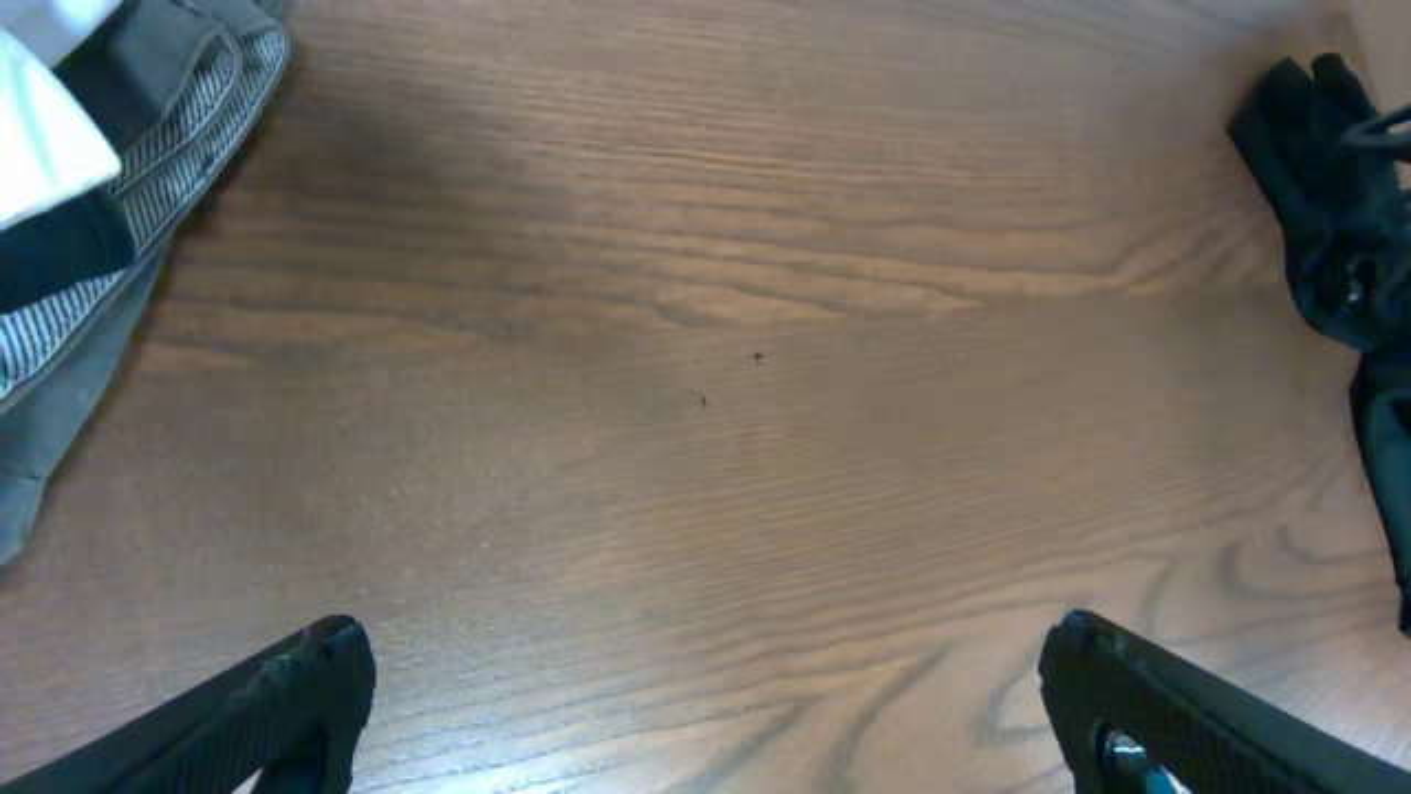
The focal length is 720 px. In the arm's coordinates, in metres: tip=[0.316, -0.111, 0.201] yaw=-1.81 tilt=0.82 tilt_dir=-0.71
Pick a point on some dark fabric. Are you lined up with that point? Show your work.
Dark fabric: pixel (67, 245)
Going straight down, the gripper lands at: (473, 604)
Gap right in the picture ≈ -0.119 m
Gap up in the picture ≈ 0.090 m
Picture right, in the arm's axes = (cos(yaw), sin(yaw)) = (cos(-1.81), sin(-1.81)) = (-0.237, -0.972)
Picture up, in the arm's axes = (-sin(yaw), cos(yaw)) = (0.972, -0.237)
Move = gap right × picture right + gap up × picture up = -0.119 × (-0.237, -0.972) + 0.090 × (0.972, -0.237) = (0.116, 0.094) m
Goal = tip + move = (0.316, -0.111) + (0.116, 0.094) = (0.432, -0.017) m
Distance to move = √(0.116² + 0.094²) = 0.149 m
Lined up (within 0.02 m)? 0.149 ≥ 0.02, so no
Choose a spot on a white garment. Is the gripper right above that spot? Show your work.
White garment: pixel (56, 153)
Going straight down, the gripper lands at: (473, 604)
Gap right in the picture ≈ -0.115 m
Gap up in the picture ≈ 0.102 m
Picture right, in the arm's axes = (cos(yaw), sin(yaw)) = (cos(-1.81), sin(-1.81)) = (-0.237, -0.972)
Picture up, in the arm's axes = (-sin(yaw), cos(yaw)) = (0.972, -0.237)
Move = gap right × picture right + gap up × picture up = -0.115 × (-0.237, -0.972) + 0.102 × (0.972, -0.237) = (0.126, 0.088) m
Goal = tip + move = (0.316, -0.111) + (0.126, 0.088) = (0.442, -0.023) m
Distance to move = √(0.126² + 0.088²) = 0.154 m
Lined up (within 0.02 m)? 0.154 ≥ 0.02, so no
